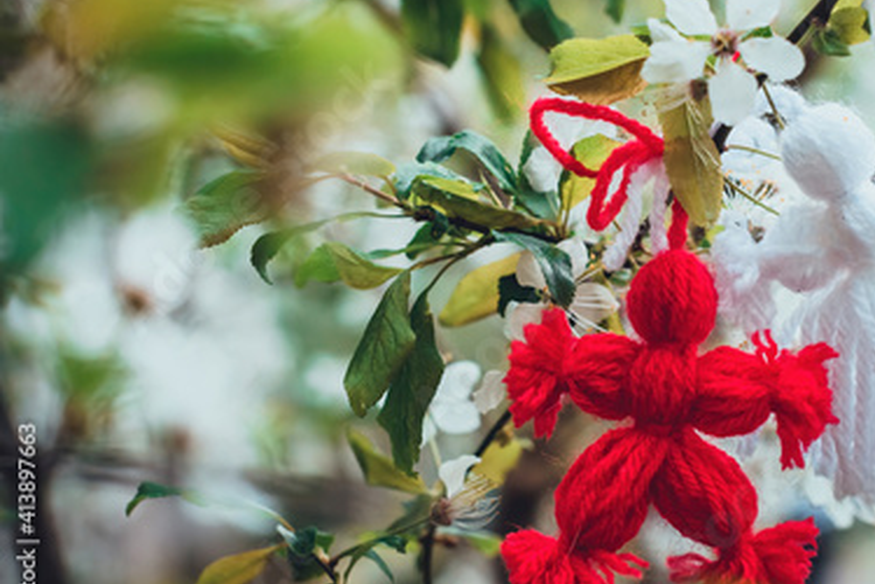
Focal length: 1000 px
### Work out how far the green leaf at (414, 388) is from the camera's viewpoint. [cm] Round it. Reply in plain English.
Roughly 23 centimetres.

### Give me the range from the camera to the hanging string. [cm] Round it. Reply in plain English.
22 centimetres.

### Please report the distance between the lens and the red yarn doll at (666, 449). [cm] Round it. Reply in plain English.
20 centimetres or so.

